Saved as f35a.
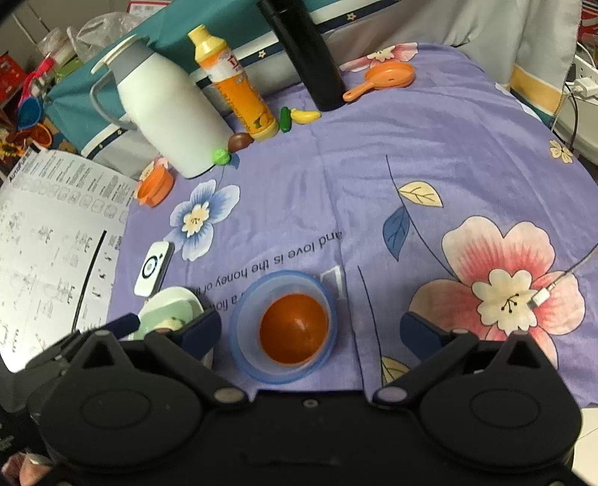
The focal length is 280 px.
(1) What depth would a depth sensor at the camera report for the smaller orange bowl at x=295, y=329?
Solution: about 24.4 cm
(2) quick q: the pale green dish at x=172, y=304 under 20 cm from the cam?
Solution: nope
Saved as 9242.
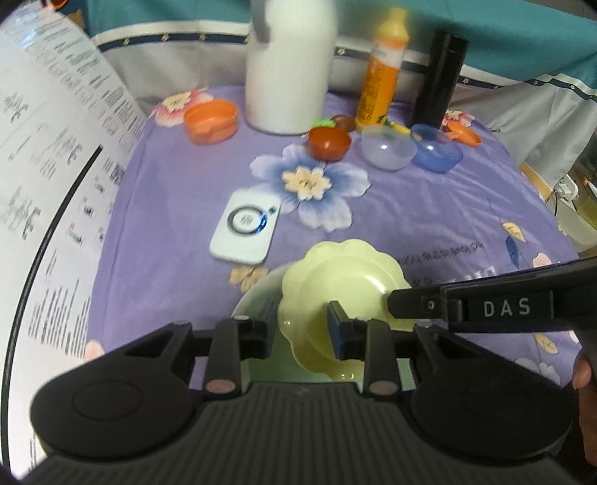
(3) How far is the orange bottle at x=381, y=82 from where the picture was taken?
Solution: about 38.5 cm
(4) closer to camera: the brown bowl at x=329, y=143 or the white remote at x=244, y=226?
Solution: the white remote
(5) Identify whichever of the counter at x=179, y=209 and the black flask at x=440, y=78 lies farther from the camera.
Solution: the black flask
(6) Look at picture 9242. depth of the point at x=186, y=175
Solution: about 36.0 cm
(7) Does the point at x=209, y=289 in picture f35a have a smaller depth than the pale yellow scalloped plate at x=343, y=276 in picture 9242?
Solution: nope
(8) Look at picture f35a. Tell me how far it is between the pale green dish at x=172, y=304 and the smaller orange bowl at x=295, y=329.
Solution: about 20.3 cm
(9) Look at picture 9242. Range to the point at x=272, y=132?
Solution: about 43.9 cm
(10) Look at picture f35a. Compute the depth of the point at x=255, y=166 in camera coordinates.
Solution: about 44.4 cm
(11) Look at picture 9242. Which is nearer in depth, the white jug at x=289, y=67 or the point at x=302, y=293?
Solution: the point at x=302, y=293
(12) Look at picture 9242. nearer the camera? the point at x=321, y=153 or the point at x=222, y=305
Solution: the point at x=222, y=305
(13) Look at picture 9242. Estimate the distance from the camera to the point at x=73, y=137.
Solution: about 29.0 cm
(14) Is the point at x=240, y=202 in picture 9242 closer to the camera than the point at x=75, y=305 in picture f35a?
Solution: yep
